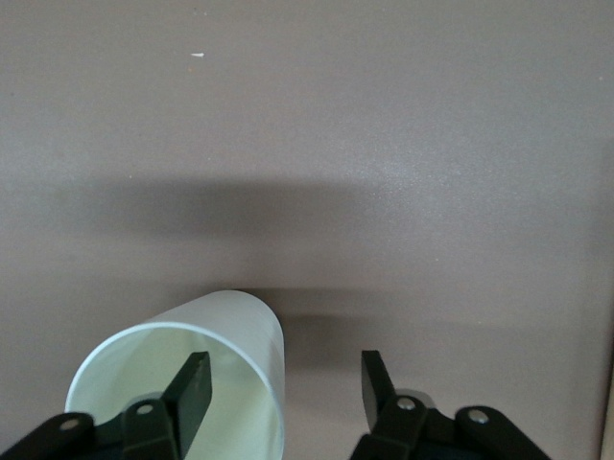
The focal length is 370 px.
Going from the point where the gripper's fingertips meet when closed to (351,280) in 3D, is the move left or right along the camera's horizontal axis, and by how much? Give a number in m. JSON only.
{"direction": "right", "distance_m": 0.033}

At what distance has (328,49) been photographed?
185 millimetres

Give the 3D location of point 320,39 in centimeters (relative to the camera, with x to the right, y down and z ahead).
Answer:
(0.6, -9.6, 18.4)

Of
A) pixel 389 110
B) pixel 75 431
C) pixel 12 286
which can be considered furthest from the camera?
pixel 12 286

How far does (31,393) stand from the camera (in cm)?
21.3

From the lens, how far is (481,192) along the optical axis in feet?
0.616

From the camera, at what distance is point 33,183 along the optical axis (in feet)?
0.657

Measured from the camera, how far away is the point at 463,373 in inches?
7.78

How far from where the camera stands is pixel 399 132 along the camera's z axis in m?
0.187

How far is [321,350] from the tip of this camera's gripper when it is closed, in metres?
0.041

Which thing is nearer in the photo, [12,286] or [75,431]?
[75,431]

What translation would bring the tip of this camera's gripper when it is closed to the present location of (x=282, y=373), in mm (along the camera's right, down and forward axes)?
(0, -2, -14)

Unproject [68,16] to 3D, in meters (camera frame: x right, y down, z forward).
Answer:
(-0.124, -0.111, 0.190)

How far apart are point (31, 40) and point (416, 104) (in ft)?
0.665

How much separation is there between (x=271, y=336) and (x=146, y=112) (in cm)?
13.2

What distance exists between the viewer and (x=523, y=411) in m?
0.198

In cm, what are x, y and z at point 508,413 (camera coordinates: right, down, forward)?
(10.8, 9.8, 19.8)

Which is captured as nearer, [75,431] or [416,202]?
[75,431]

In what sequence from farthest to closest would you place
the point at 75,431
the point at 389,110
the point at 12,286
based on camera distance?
the point at 12,286 → the point at 389,110 → the point at 75,431

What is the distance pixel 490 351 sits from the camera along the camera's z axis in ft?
0.642

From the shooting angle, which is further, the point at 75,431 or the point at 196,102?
the point at 196,102

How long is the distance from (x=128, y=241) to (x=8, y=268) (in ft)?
0.237

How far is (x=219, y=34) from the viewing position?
18.7cm

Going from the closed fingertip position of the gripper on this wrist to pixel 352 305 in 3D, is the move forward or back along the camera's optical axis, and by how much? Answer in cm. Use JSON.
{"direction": "forward", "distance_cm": 3.4}

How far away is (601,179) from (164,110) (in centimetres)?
22.4

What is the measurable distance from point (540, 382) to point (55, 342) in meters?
0.269

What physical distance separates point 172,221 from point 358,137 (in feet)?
0.353
